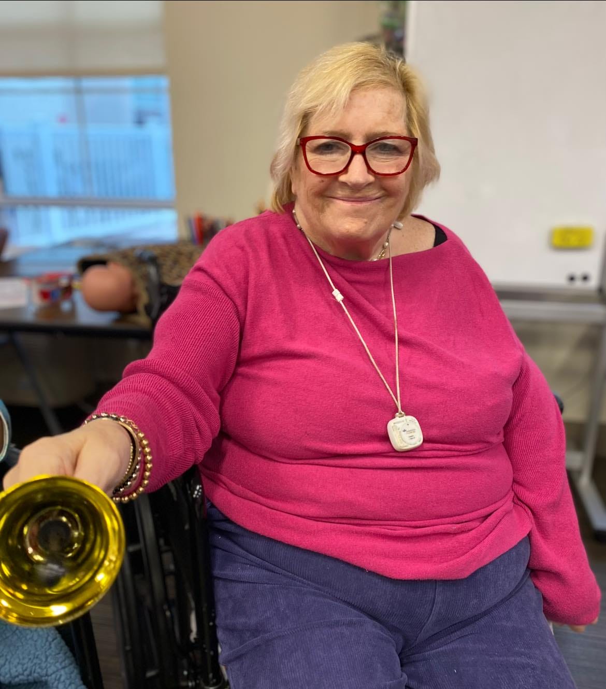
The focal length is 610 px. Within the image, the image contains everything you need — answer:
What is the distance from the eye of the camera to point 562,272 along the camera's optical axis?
1.98m

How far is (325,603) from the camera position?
94 cm

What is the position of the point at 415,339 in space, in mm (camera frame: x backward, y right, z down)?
(-1064, 195, -9)

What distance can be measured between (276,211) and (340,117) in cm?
25

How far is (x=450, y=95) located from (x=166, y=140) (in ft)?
7.96

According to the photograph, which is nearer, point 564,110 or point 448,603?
point 448,603

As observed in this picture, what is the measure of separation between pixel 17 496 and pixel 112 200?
11.0 feet

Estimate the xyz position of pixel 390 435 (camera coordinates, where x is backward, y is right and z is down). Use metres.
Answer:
(-0.99, 0.14, 0.15)

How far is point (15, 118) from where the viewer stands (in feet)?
12.6

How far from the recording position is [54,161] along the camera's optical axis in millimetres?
3916

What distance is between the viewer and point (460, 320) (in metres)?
1.13

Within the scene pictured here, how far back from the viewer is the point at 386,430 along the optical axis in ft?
3.29

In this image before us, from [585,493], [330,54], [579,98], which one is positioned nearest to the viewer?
[330,54]

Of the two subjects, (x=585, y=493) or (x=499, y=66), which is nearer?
(x=499, y=66)

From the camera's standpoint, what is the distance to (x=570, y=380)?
8.24ft

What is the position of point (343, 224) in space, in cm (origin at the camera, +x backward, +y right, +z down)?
(-102, 7, -20)

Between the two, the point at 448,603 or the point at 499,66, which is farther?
the point at 499,66

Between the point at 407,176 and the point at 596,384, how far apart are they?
140 centimetres

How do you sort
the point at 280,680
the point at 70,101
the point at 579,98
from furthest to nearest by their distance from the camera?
the point at 70,101 → the point at 579,98 → the point at 280,680

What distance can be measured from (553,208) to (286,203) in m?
1.11

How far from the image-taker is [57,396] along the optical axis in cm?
284

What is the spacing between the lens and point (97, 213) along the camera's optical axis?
14.1 feet

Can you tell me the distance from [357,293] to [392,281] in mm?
83
